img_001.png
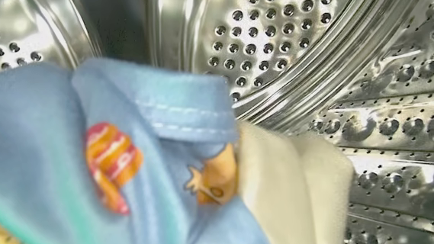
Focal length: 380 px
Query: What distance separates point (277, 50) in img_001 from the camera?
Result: 36.4 centimeters
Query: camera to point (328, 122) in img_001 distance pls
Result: 34.9 centimeters
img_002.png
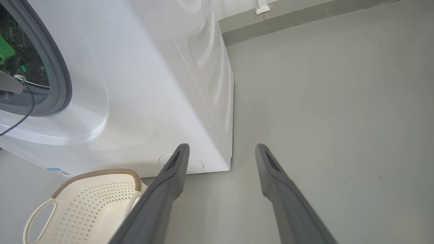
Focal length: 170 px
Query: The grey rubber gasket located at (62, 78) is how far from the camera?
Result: 23.8 centimeters
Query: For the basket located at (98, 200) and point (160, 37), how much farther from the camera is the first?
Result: 26.6 centimeters
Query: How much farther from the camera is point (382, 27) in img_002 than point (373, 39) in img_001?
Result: 20.8 centimeters
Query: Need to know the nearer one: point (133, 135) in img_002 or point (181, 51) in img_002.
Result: point (181, 51) in img_002
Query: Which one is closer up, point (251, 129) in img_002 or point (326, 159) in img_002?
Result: point (326, 159) in img_002
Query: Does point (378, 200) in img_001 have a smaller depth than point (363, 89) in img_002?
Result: yes
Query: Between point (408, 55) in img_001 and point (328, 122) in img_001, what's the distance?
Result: 8.1 centimeters
